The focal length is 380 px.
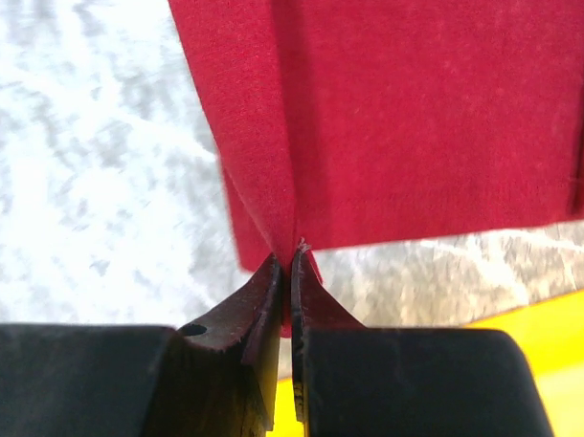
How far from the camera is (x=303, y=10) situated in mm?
160

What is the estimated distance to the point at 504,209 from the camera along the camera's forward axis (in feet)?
0.660

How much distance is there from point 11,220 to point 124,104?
0.293ft

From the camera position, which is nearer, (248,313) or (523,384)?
(523,384)

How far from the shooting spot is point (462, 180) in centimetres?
19.4

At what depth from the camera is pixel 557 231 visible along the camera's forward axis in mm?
210

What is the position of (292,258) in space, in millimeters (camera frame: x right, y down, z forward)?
(0, 16, 148)

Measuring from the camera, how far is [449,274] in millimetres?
218

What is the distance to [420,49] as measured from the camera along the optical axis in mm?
168

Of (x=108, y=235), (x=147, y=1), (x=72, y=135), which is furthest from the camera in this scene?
(x=108, y=235)

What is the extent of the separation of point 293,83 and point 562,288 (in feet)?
0.663

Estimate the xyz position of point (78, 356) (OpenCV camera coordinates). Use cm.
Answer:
(-1.9, 1.2, 3.3)

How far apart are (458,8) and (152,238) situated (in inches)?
7.34

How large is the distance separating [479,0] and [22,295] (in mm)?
280

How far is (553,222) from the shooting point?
205 millimetres

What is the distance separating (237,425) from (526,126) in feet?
0.634

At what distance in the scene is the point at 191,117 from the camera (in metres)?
0.182

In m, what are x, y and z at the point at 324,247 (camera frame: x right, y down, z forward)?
(0.018, 0.016, 0.207)

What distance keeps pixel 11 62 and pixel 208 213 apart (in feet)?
0.363

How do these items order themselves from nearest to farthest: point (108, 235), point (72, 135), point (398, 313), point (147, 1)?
point (147, 1) → point (72, 135) → point (108, 235) → point (398, 313)

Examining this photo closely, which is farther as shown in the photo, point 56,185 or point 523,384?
point 56,185

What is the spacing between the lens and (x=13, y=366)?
0.033m

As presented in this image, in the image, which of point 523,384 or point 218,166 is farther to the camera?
point 218,166
